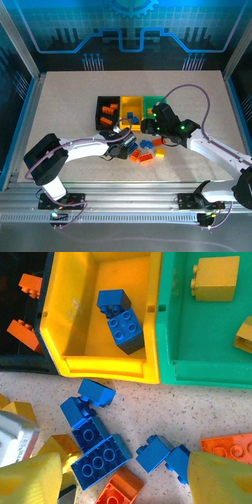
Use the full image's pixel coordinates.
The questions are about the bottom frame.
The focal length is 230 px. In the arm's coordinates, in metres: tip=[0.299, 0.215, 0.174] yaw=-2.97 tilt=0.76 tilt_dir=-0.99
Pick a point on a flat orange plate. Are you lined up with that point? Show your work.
Flat orange plate: at (241, 448)
Where the gripper would land if lowered vertically: (174, 445)
Offset right in the image ≈ 0.060 m
Offset up in the image ≈ -0.003 m
Image right, in the arm's axes = (cos(yaw), sin(yaw)) = (cos(-2.97), sin(-2.97)) = (-0.985, -0.171)
Image up, in the arm's axes = (-sin(yaw), cos(yaw)) = (0.171, -0.985)
Move = offset right · image right + offset up · image up = 0.060 · (-0.985, -0.171) + (-0.003) · (0.171, -0.985) = (-0.060, -0.007) m
Target = tip + move = (0.299, 0.215) + (-0.060, -0.007) = (0.239, 0.208) m
Distance to move = √((-0.060)² + (-0.007)²) = 0.060 m
Lined up (within 0.02 m)? 0.060 ≥ 0.02, so no
